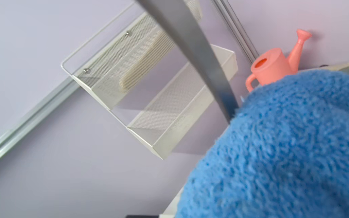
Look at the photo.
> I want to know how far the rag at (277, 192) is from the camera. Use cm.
5.0
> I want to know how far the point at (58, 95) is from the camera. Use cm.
60.6
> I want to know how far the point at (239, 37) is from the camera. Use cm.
79.6
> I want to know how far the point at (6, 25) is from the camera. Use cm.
57.9
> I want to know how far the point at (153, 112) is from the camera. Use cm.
67.2
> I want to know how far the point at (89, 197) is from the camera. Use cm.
64.4
